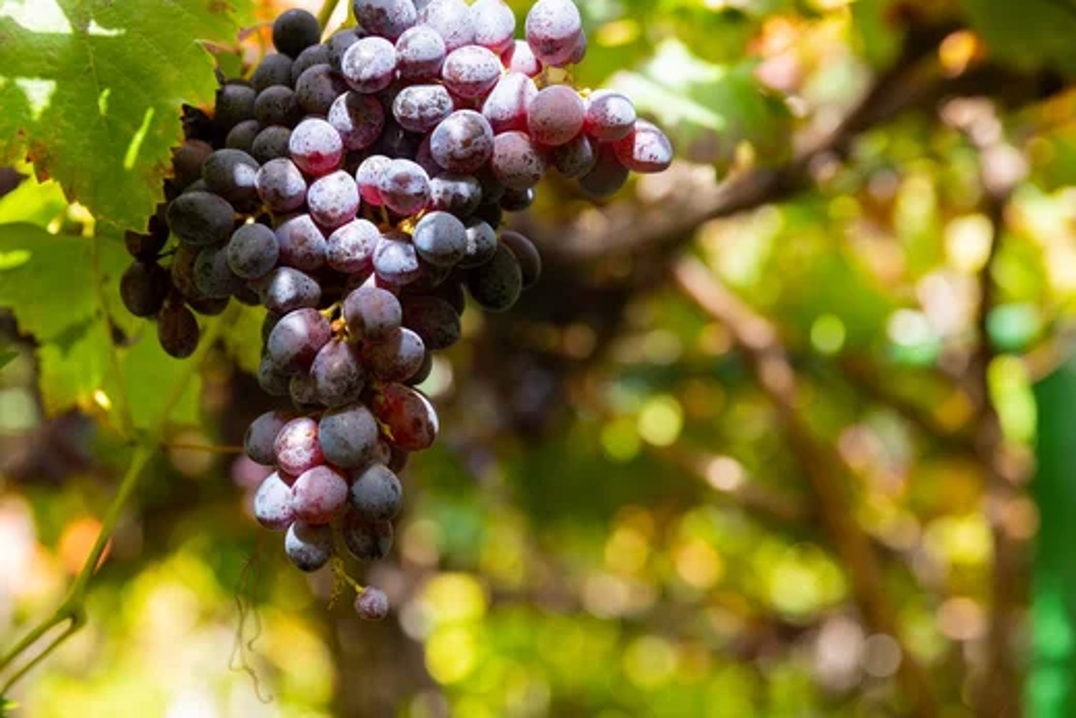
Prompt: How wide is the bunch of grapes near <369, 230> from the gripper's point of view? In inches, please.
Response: roughly 5.1 inches

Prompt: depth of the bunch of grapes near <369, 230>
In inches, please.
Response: 26.7 inches from the camera.

